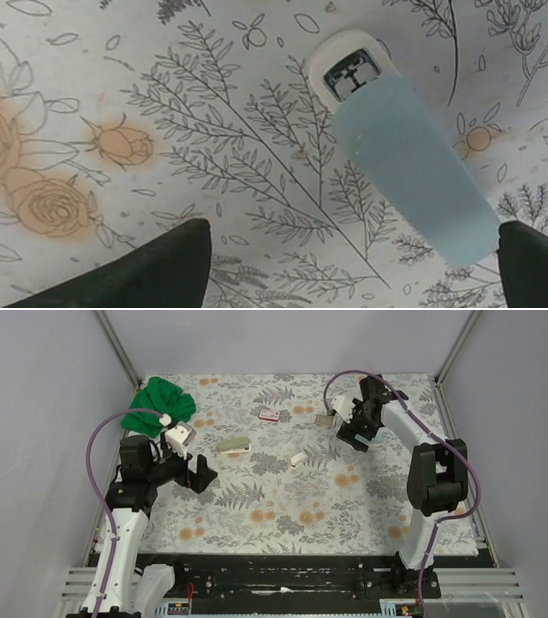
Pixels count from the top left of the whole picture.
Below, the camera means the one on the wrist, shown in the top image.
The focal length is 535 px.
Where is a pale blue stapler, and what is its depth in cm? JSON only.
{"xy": [399, 160], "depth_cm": 17.6}
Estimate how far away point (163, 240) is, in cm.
12.0
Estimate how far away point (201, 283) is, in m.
0.139
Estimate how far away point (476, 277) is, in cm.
28.1
